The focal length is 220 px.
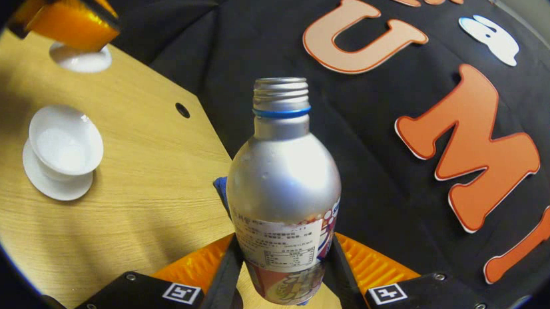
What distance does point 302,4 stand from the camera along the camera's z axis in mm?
578

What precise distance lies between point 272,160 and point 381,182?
0.413 metres

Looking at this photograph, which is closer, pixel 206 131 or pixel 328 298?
pixel 328 298

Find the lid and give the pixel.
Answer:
[81, 59]

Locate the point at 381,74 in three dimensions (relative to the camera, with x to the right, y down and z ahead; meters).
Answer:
(0.260, -0.219, 0.447)

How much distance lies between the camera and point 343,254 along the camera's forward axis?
0.112 meters

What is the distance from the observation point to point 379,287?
0.227ft

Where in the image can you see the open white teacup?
(65, 145)

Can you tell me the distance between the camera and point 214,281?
0.280ft

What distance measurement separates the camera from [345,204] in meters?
0.462

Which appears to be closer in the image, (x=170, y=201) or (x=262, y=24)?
(x=170, y=201)

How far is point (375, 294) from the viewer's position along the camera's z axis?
0.064 m

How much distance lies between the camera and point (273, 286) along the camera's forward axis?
0.120 metres

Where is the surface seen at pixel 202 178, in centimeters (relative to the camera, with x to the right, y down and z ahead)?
(-15.8, 6.0, 45.0)

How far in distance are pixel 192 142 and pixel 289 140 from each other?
472 mm

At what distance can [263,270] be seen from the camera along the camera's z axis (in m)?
0.114

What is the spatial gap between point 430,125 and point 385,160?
0.471ft

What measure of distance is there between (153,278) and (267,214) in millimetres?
69

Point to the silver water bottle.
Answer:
[283,180]

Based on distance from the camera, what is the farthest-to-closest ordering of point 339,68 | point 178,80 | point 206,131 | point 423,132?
point 178,80 → point 206,131 → point 339,68 → point 423,132
